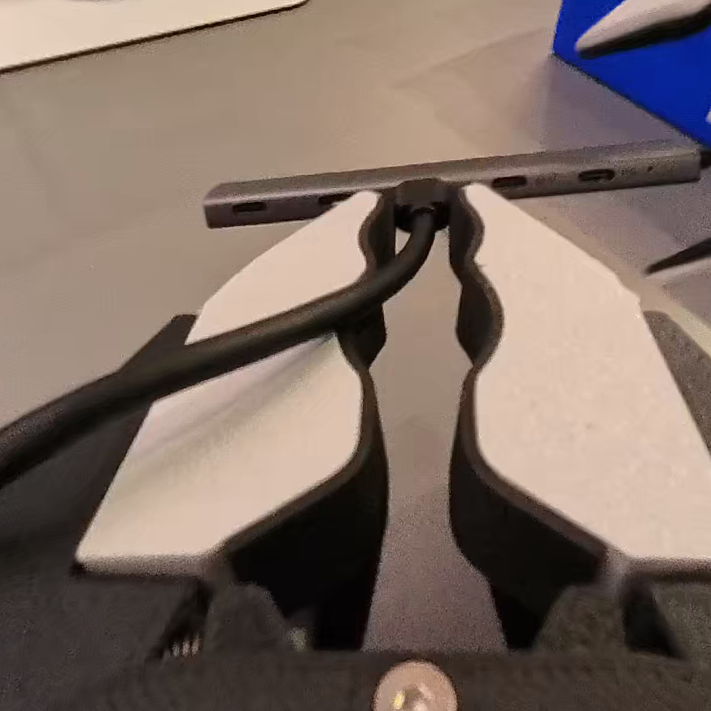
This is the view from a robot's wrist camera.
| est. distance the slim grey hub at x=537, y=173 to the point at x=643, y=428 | 91 millimetres |
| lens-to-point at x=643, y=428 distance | 75 millimetres |
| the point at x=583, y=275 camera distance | 97 millimetres |
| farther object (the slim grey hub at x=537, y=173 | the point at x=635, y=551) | the slim grey hub at x=537, y=173 |
